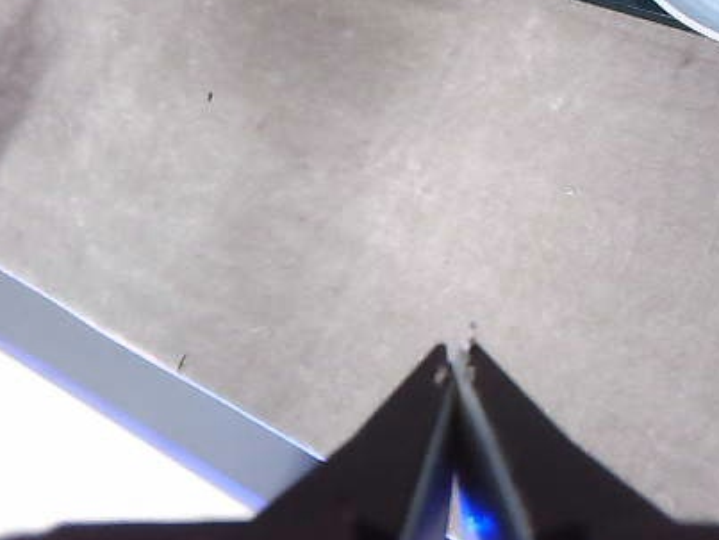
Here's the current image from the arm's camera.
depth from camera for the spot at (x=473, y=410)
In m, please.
Its depth is about 0.106 m.
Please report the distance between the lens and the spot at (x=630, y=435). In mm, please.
I'd estimate 352 mm.
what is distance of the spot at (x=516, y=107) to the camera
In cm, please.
Somewhere near 40.0 cm.
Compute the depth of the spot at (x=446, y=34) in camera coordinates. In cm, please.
About 42.4 cm.
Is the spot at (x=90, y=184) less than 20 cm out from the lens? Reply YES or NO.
NO
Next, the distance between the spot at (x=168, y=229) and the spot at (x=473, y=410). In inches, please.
That's roughly 15.8 in.
